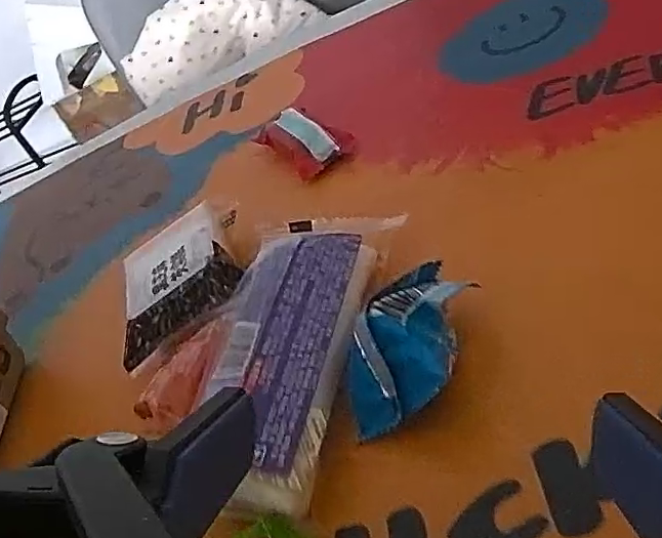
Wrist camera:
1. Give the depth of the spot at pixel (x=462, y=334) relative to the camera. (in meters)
0.255 m
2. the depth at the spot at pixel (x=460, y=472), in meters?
0.217 m
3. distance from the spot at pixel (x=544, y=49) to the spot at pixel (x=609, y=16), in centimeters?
3.8 cm
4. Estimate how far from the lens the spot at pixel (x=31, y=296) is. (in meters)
0.447 m
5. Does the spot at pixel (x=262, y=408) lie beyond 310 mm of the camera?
no
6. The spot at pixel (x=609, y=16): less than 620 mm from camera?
yes
